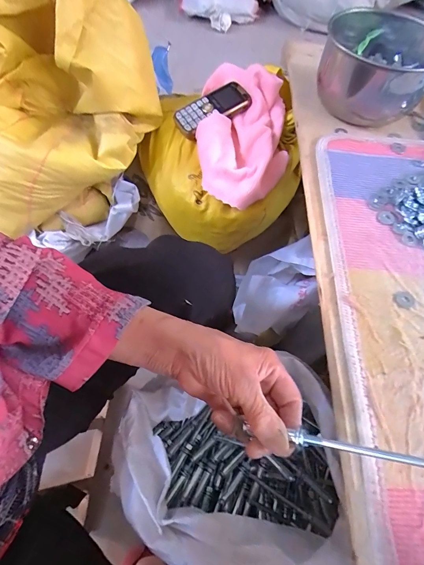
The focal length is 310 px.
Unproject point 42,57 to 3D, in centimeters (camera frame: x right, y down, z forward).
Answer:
(-26.2, -34.9, 48.0)

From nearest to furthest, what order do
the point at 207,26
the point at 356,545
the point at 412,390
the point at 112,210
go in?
the point at 356,545 < the point at 412,390 < the point at 112,210 < the point at 207,26

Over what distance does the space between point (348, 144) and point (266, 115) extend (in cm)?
15.9

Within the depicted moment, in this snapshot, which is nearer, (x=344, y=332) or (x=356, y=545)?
(x=356, y=545)

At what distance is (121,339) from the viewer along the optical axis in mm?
291

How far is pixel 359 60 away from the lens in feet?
1.276

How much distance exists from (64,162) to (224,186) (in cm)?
24.4

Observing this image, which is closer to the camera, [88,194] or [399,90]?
[399,90]

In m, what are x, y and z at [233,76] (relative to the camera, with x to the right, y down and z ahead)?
(0.035, -0.343, 0.516)

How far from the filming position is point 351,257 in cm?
34.4

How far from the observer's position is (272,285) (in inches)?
25.11

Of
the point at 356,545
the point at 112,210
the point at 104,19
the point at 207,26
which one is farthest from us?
the point at 207,26

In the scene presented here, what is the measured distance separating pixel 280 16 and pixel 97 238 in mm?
1580

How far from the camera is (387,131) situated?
1.513ft

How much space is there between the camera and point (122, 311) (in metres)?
0.294

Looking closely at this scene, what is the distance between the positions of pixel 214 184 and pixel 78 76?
0.252 metres

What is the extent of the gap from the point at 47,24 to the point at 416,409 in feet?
2.253

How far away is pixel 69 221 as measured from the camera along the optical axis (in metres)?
0.575

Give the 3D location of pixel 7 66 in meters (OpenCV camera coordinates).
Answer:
(-0.294, -0.310, 0.444)

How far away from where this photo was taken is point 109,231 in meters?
0.598

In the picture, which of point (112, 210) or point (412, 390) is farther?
point (112, 210)

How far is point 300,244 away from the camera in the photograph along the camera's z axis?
0.555 m

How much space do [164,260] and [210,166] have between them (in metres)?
0.198
